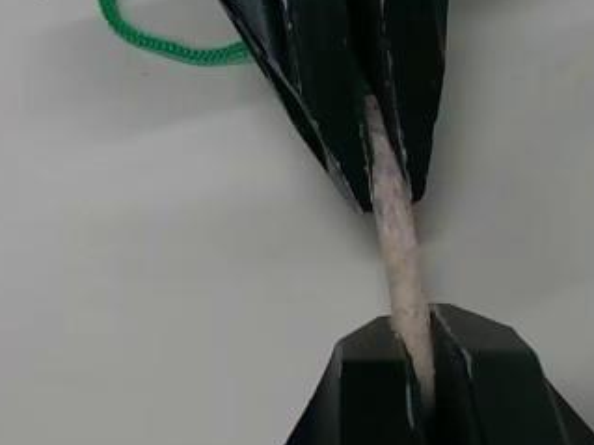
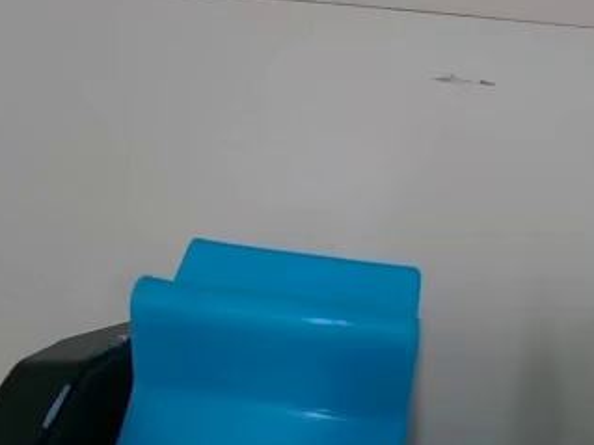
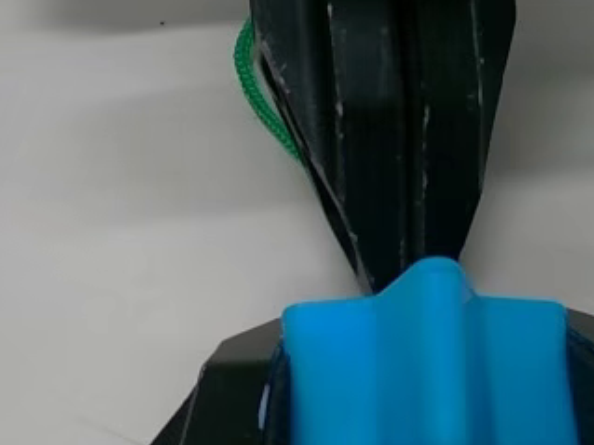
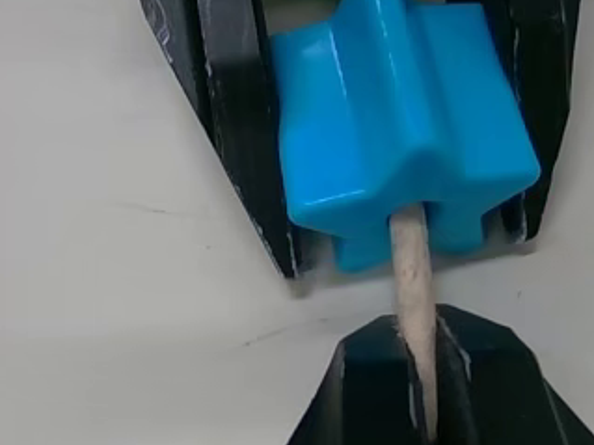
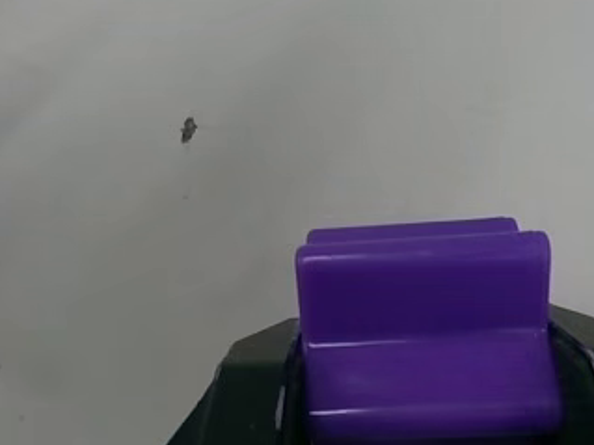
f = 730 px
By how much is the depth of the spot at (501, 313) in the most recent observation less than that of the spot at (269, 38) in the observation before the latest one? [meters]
0.028 meters

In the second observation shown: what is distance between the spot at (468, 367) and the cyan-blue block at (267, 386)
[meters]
About 0.035 meters

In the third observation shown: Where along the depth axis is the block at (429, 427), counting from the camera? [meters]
About 0.068 meters

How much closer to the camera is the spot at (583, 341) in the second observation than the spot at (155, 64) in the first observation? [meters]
0.029 meters

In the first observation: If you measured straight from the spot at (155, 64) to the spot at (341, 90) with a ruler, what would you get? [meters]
About 0.047 meters

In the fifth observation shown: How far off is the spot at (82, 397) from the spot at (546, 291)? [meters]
About 0.068 meters

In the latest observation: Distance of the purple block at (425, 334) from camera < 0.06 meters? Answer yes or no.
No

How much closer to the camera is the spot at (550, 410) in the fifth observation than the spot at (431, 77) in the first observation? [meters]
0.023 meters

